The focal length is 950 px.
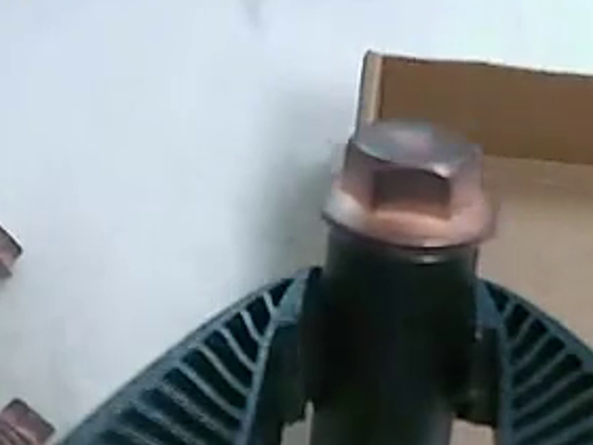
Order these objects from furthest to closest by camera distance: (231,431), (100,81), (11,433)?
(100,81) → (11,433) → (231,431)

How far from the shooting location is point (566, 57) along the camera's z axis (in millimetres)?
379

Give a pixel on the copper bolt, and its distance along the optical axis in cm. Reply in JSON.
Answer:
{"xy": [404, 184], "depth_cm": 11.6}

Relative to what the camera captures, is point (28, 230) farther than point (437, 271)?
Yes

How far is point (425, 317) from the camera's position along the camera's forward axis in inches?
4.77

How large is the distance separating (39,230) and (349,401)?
0.223 m

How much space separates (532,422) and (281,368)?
3.3cm

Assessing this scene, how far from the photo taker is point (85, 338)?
30.8cm

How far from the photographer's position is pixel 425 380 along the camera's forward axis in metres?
0.125

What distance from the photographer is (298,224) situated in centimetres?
32.8

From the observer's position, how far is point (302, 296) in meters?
0.130

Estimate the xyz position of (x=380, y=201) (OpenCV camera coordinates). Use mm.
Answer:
(10, -3, 118)

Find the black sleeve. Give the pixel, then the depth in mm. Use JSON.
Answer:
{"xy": [389, 378], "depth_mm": 124}

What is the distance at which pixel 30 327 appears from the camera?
31.0 centimetres

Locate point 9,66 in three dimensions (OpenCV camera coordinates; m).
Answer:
(-0.107, -0.059, 0.372)

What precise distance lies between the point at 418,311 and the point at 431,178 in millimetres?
18

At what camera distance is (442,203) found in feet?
0.381

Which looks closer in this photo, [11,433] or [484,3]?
[11,433]
